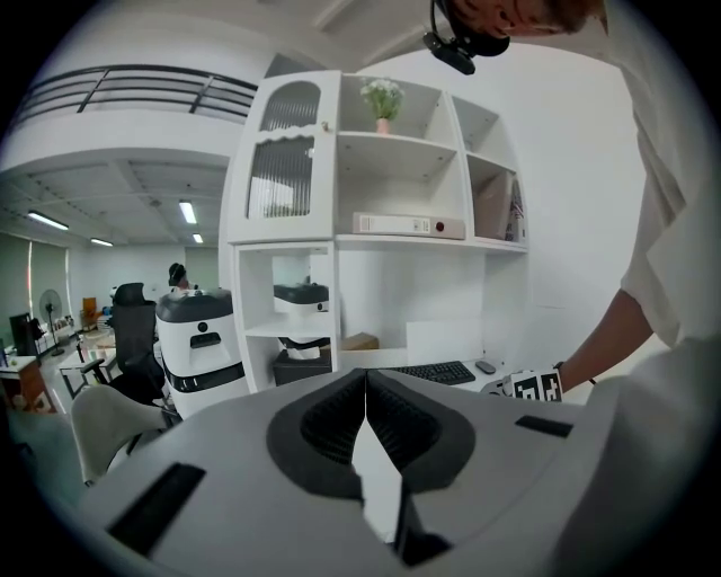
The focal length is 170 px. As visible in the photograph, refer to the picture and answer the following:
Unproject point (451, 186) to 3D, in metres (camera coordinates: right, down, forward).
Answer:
(0.302, -0.340, 0.491)

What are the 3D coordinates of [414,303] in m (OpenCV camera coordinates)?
(0.337, 0.112, 1.073)

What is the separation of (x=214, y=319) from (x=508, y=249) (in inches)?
52.60

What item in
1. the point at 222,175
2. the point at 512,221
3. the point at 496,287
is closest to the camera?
the point at 512,221

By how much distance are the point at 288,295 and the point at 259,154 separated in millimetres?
929

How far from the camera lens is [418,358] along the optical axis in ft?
2.247

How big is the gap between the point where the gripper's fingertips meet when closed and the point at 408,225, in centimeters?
39.8

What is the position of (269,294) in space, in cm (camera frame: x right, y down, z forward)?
(-34.2, 3.1, 58.8)

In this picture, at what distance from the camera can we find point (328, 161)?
38.1 centimetres

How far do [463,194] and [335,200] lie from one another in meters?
0.387

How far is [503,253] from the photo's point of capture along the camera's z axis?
536 millimetres

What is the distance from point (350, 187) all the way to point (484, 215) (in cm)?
53.2

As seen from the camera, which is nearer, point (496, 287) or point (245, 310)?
point (245, 310)

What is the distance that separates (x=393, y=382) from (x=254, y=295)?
0.533 metres

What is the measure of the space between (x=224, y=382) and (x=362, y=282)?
115.9 cm

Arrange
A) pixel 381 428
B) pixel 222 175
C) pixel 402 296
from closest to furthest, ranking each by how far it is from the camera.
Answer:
pixel 381 428 < pixel 402 296 < pixel 222 175

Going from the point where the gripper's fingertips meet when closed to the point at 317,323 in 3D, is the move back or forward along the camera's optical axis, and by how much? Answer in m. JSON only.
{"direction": "forward", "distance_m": 0.407}

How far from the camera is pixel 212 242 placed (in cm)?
358.6

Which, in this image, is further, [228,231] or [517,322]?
[517,322]

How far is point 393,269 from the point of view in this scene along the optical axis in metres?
1.157

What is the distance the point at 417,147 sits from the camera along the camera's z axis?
16.97 inches

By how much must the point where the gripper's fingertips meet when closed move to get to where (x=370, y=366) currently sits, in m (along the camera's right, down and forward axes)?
(0.026, 0.287, 0.570)

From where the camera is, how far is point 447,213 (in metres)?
0.532

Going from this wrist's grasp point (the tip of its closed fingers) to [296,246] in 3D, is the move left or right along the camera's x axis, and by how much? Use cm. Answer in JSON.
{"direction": "left", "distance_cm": 17.6}

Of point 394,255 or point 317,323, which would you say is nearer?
point 317,323

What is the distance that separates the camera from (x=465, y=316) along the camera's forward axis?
2.721 ft

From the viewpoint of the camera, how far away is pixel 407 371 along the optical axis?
623mm
